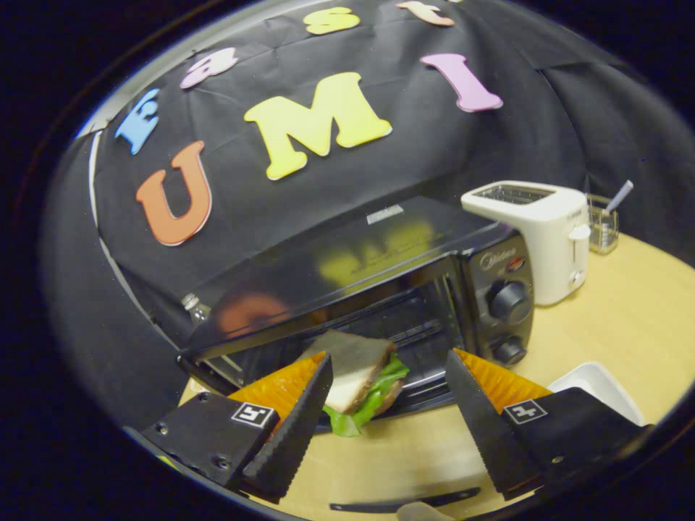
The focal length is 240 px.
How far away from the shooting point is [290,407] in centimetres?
8.1

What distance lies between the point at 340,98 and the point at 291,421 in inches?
28.26

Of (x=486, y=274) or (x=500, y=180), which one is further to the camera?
(x=500, y=180)

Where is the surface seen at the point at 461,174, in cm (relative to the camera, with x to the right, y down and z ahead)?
(30.6, -27.6, 54.8)

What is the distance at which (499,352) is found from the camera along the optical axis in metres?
0.173

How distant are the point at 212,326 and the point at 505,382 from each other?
0.863 feet

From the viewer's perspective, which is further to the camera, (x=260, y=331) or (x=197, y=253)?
(x=197, y=253)

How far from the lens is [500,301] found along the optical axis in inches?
5.79

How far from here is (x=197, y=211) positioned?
0.581 m

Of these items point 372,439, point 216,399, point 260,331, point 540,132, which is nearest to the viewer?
point 216,399

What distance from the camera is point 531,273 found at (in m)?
0.144

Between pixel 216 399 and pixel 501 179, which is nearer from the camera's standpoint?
pixel 216 399

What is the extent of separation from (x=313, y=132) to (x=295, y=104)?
12.7 centimetres

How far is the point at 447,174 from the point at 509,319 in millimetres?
535

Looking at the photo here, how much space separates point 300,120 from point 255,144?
5.49 inches

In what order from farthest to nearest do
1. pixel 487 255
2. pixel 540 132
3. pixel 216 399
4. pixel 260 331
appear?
1. pixel 540 132
2. pixel 260 331
3. pixel 487 255
4. pixel 216 399

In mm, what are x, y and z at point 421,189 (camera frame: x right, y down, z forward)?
(192, -215, 572)

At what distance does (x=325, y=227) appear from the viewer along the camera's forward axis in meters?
0.608

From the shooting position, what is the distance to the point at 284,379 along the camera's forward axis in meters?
0.109

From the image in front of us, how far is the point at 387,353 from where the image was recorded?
0.880 ft

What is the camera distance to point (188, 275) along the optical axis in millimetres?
654

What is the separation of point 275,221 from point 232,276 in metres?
0.217

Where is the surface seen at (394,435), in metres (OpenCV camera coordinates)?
(0.045, 0.230, 0.192)
